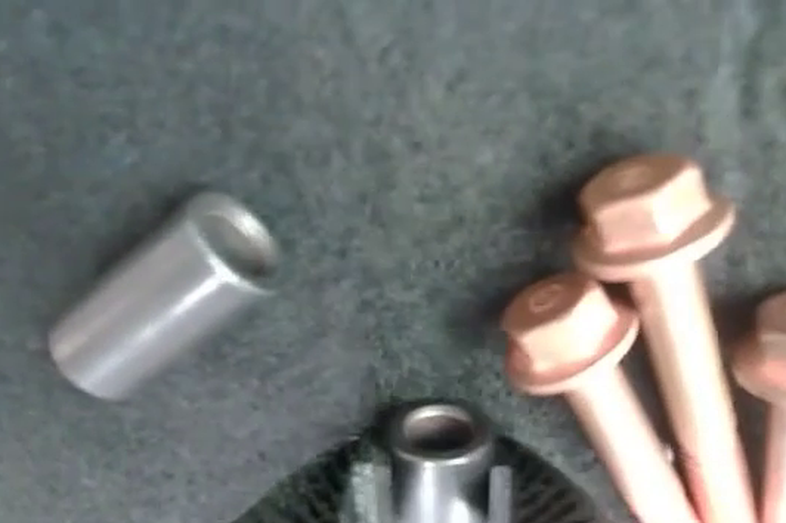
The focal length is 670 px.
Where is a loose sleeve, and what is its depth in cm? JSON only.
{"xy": [161, 296], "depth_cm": 11.9}
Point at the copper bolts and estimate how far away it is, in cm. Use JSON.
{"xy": [655, 214], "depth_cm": 10.6}
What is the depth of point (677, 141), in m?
0.113
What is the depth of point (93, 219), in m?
0.122
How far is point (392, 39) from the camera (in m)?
0.105
